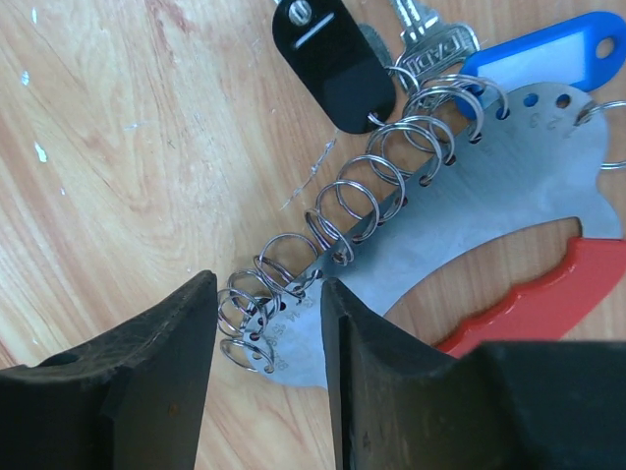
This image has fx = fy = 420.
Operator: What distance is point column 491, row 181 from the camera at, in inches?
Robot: ~5.7 in.
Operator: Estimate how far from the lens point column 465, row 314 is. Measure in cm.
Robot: ~16.8 cm.
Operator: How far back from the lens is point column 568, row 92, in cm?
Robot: ~13.1 cm.
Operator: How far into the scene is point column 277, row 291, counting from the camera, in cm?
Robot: ~16.5 cm.
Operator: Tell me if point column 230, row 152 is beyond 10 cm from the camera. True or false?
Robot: True.
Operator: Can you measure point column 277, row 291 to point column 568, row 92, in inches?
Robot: ~4.6 in.
